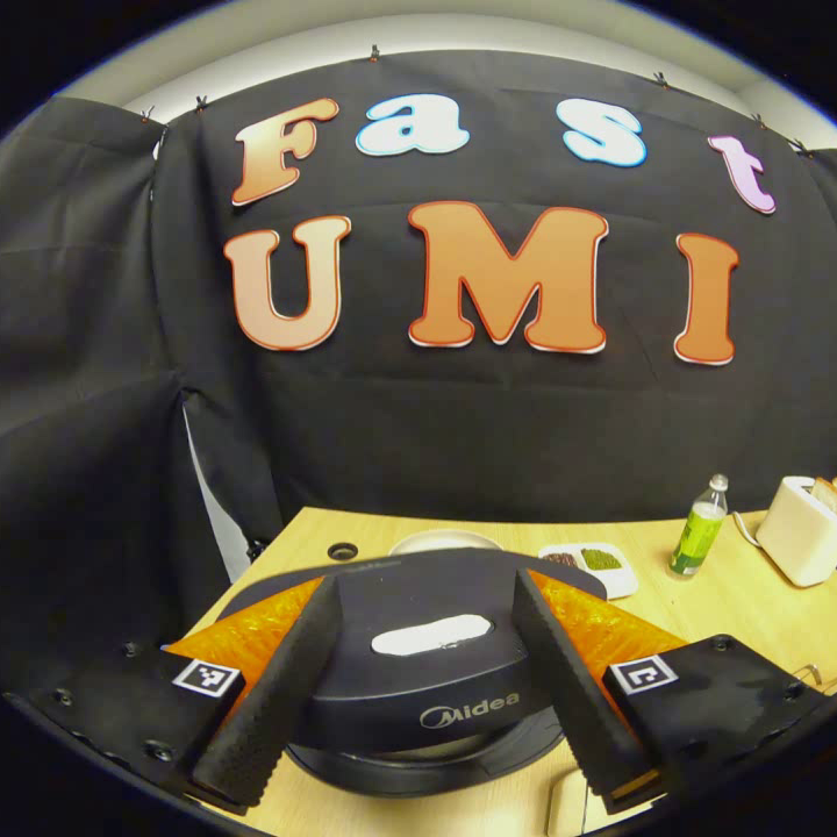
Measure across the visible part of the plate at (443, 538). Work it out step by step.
True size ≈ 17.0 cm
Opposite edges: (396, 543), (489, 538)
Apparent size = sqrt((489 - 396)^2 + (543 - 538)^2) = 93 px
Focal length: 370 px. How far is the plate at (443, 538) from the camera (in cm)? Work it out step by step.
Distance = focal length * true size / apparent size = 370 * 17.0 / 93 = 67.6 cm
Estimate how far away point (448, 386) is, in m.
0.702
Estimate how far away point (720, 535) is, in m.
0.564
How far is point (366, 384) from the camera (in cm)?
74.1
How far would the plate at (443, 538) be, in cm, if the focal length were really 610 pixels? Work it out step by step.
Distance = focal length * true size / apparent size = 610 * 17.0 / 93 = 111.5 cm
